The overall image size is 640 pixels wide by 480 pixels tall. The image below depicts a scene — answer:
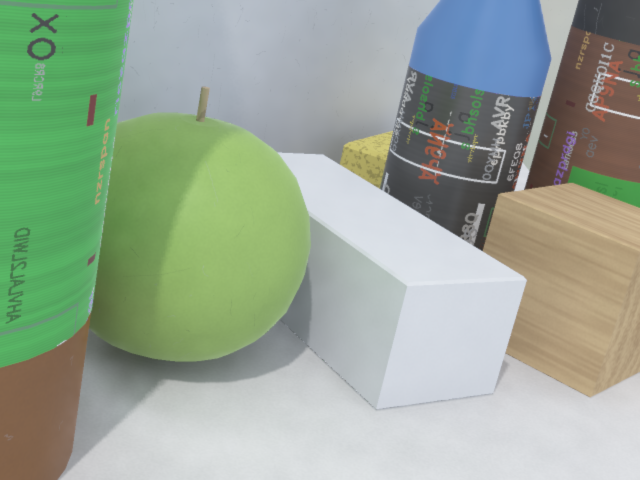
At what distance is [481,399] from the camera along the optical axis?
31.4 centimetres

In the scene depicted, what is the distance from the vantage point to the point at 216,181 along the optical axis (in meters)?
0.261

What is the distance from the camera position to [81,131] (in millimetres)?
190

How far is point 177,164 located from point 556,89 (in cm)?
20.2

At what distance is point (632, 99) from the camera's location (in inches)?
14.70

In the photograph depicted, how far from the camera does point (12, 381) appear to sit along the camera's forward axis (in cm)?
19.8

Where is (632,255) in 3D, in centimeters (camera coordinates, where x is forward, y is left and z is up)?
(31.5, -10.4, -0.5)

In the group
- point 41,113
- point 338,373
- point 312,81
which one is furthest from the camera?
point 312,81

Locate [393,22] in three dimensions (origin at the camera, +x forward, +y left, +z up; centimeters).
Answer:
(49.3, -3.8, 11.3)

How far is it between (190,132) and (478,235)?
0.154 meters

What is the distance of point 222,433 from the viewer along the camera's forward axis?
0.262 m

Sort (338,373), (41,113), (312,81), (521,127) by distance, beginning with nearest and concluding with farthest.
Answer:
(41,113), (338,373), (521,127), (312,81)

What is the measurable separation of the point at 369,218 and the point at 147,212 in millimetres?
98

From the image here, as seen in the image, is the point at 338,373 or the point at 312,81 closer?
the point at 338,373

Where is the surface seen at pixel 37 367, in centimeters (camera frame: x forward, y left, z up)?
(20.3, 6.0, -2.7)

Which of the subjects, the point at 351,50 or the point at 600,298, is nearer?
the point at 600,298

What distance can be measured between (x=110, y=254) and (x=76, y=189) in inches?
2.52

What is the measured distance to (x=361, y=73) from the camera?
482 mm

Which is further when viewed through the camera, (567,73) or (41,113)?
(567,73)

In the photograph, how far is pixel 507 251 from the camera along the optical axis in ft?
1.138

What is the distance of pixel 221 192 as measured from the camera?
26.0 centimetres

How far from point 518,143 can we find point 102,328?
18.8 cm

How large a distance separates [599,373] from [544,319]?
0.027 metres
